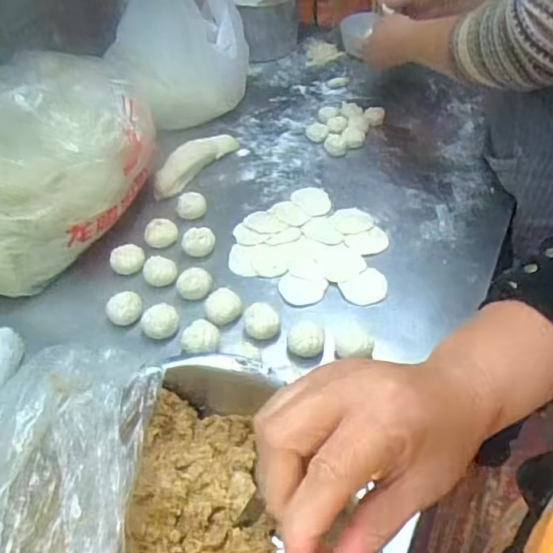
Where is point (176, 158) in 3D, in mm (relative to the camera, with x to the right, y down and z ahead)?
(-151, -178, 823)

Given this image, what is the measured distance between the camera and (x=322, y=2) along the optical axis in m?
1.483

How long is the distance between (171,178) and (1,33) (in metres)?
0.378

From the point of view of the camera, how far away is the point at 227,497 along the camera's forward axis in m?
0.460

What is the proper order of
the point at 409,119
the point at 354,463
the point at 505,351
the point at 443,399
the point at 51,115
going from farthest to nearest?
the point at 409,119 > the point at 51,115 > the point at 505,351 > the point at 443,399 > the point at 354,463

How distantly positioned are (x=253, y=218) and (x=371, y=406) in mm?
563

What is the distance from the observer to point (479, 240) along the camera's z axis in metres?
0.738

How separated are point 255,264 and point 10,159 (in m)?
0.308

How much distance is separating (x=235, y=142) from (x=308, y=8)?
52.1cm

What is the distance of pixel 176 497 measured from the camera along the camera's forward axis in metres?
0.441

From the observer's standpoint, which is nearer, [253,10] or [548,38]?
[548,38]

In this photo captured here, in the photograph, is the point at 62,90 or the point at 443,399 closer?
the point at 443,399

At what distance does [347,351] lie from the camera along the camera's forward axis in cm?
61.1

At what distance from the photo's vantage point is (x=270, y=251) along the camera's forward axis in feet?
2.355

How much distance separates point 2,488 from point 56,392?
3.35 inches

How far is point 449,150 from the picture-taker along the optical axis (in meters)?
0.877

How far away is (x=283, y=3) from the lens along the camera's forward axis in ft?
3.290

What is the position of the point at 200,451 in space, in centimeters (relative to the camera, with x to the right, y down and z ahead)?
(-6.7, 15.4, 47.8)

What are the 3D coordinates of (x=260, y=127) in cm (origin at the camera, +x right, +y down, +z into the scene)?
(-2.8, -25.5, 93.1)

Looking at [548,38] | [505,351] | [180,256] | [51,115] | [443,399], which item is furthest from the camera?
[180,256]

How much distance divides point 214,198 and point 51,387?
16.77 inches

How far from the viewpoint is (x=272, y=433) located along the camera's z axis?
223 mm

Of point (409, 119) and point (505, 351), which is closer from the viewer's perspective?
point (505, 351)
